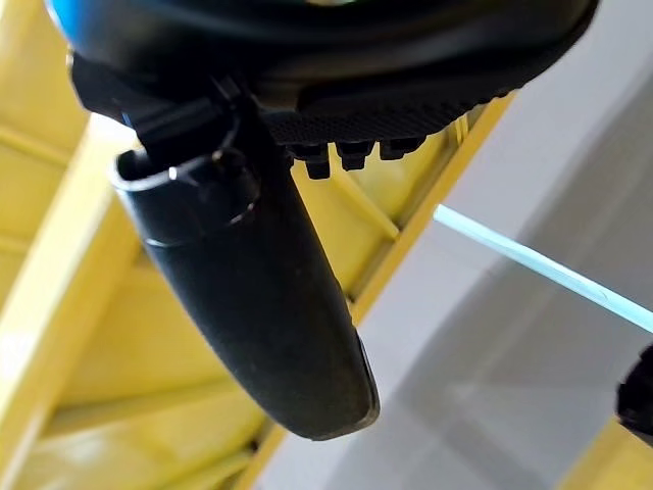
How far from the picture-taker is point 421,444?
26.74 inches

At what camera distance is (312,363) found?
0.230 feet

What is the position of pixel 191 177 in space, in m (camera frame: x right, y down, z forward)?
(-0.021, -0.013, 0.050)

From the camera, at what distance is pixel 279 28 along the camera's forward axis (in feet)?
0.145

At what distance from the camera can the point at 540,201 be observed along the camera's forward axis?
0.652m

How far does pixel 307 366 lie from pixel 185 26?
66mm

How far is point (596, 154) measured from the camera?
62.1cm

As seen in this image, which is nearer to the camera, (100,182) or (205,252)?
(205,252)

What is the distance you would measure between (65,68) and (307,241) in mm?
447

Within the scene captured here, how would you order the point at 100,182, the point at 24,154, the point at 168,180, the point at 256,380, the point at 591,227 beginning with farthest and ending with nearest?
the point at 591,227 → the point at 24,154 → the point at 100,182 → the point at 256,380 → the point at 168,180

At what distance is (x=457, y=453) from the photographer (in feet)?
2.125

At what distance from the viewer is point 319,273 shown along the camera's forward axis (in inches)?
2.53

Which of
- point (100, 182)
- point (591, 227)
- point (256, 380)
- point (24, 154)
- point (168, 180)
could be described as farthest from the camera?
point (591, 227)

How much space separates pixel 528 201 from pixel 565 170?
0.300ft

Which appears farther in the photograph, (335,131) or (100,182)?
(100,182)

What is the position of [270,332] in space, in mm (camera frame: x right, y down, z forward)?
(-11, 16, 65)

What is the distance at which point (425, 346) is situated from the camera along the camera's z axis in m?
0.706

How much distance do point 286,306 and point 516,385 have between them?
73.2cm

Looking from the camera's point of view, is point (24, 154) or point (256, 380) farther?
point (24, 154)

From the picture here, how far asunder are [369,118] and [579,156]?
0.791 meters

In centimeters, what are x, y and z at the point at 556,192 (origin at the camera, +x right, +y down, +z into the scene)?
(48.6, -13.1, 64.2)

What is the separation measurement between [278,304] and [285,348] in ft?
0.039

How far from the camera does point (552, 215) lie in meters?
0.640
